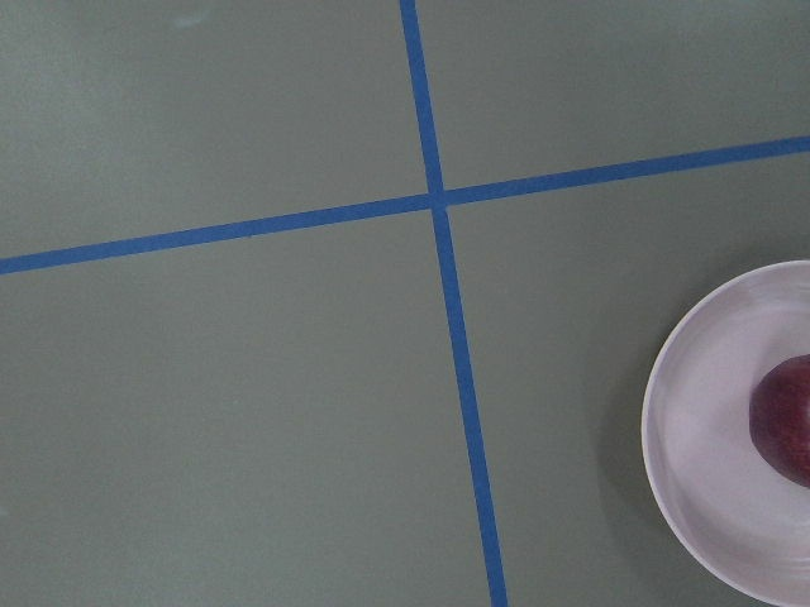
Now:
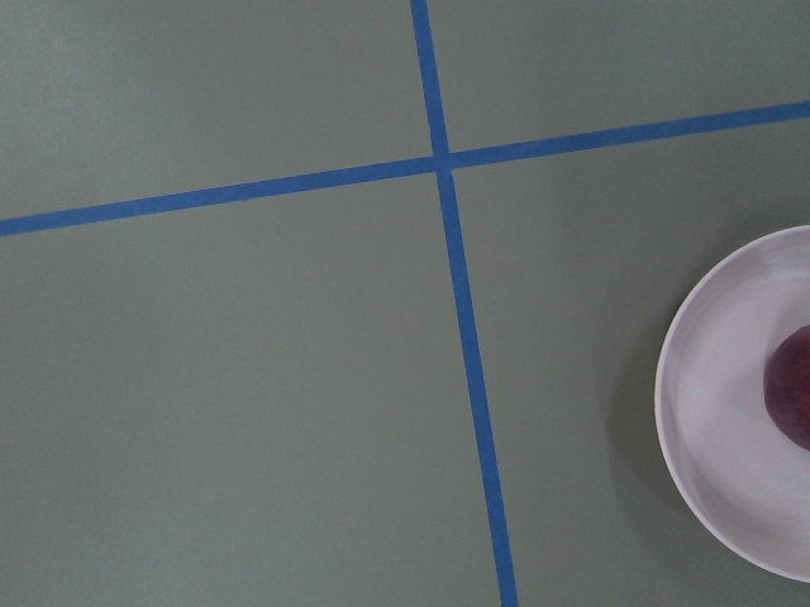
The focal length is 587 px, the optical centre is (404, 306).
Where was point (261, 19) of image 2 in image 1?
[264, 63]
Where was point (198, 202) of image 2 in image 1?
[204, 239]
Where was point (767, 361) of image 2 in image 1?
[753, 391]
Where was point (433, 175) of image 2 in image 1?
[428, 211]
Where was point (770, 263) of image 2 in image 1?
[755, 297]
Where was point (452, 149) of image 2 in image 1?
[447, 188]
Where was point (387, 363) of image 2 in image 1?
[385, 392]
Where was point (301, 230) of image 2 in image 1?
[303, 265]
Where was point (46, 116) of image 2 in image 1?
[60, 157]
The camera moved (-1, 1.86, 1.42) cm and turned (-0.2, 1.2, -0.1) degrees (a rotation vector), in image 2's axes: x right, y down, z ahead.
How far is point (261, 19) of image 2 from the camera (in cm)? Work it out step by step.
In image 1: (264, 63)
Lens distortion: small
Corrected for the turn = (264, 63) rotated by (0.2, -1.2, 0.1) degrees = (251, 59)
Parallax in y = 59 − 19 = 40 px
Pixels from centre = 59 − 306 = -247 px
Depth = (focal length × move down − pixels from centre × move ahead) / parallax = (587 × 1.86 − (-247) × 1.42) / 40 = (1091.82 − (-350.74)) / 40 = 1442.56 / 40 = 36.1 cm
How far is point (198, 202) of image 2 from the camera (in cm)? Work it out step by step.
In image 1: (204, 239)
Lens distortion: small
Corrected for the turn = (204, 239) rotated by (0.2, -1.2, 0.1) degrees = (190, 236)
Parallax in y = 236 − 202 = 34 px
Pixels from centre = 236 − 306 = -70 px
Depth = (focal length × move down − pixels from centre × move ahead) / parallax = (587 × 1.86 − (-70) × 1.42) / 34 = (1091.82 − (-99.4)) / 34 = 1191.22 / 34 = 35.0 cm
